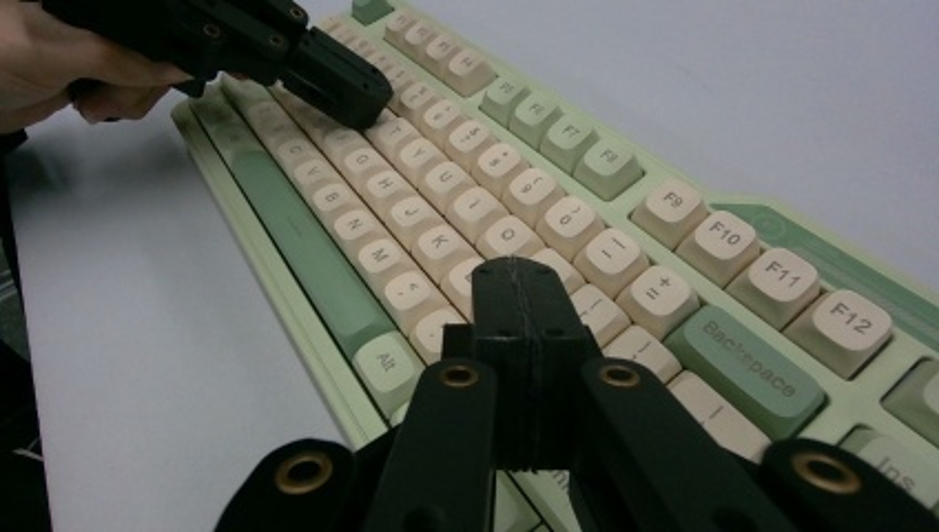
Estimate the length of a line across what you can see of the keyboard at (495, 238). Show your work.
True size ≈ 23.8 cm
Edges: (223, 207), (907, 285)
Size in the image = √((907 − 223)² + (285 − 207)²) = 688 px
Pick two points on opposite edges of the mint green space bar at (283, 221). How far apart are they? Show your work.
True size ≈ 1.6 cm
Edges: (269, 231), (306, 207)
Size in the image = √((306 − 269)² + (231 − 207)²) = 44 px
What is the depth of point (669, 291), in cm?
13.7
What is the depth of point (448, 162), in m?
0.185
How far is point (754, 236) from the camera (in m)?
0.139
